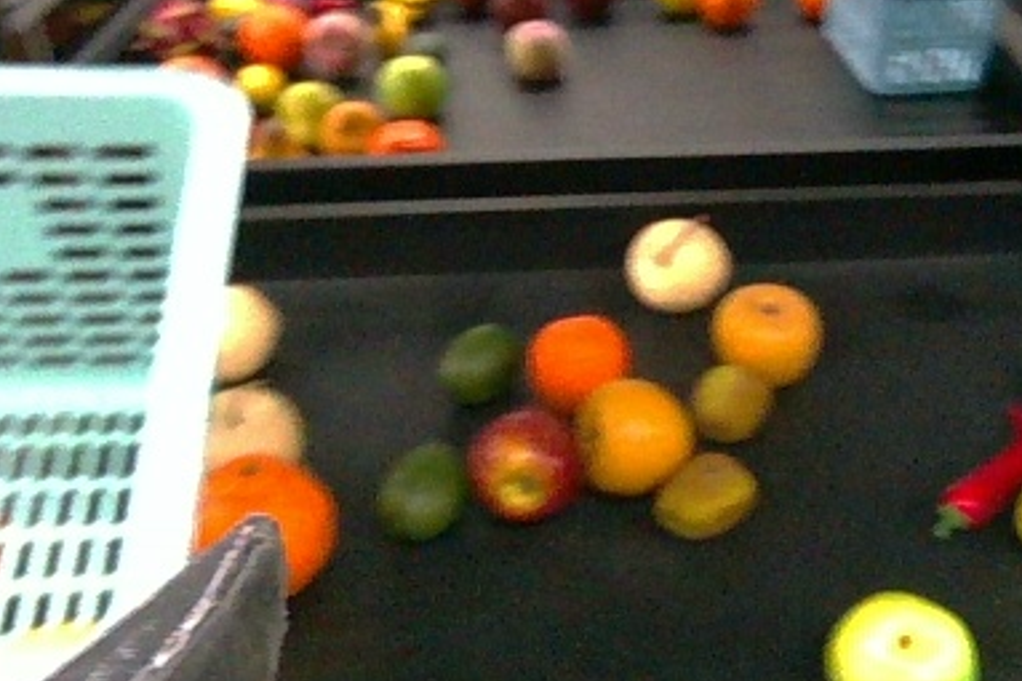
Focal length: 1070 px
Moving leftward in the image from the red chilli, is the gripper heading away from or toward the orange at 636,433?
toward
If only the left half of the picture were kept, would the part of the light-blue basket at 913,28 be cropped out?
yes
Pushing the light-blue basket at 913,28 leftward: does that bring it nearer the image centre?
yes
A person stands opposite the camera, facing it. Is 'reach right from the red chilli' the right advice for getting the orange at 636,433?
yes
